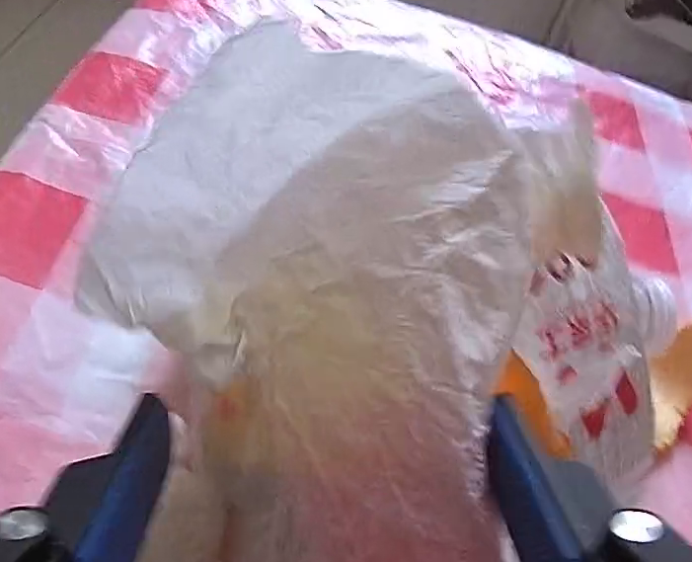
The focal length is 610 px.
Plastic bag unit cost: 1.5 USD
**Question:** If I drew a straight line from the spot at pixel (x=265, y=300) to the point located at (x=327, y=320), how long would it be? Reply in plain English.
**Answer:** Around 1.5 cm.

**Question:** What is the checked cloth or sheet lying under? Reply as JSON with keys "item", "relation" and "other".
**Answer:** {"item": "checked sheet", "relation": "under", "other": "crumpled translucent plastic bag"}

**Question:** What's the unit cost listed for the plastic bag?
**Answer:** 1.5 USD

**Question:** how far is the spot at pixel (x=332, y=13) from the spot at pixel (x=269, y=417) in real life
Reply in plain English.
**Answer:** roughly 37.0 cm

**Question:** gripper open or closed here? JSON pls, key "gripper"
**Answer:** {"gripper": "open"}

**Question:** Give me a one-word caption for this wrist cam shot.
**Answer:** Tabletop

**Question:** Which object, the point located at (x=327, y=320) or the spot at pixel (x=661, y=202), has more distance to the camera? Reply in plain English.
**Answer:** The farther one is the spot at pixel (x=661, y=202).

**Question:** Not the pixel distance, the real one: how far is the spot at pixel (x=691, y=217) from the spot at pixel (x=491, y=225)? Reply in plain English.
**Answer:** About 32.3 cm.

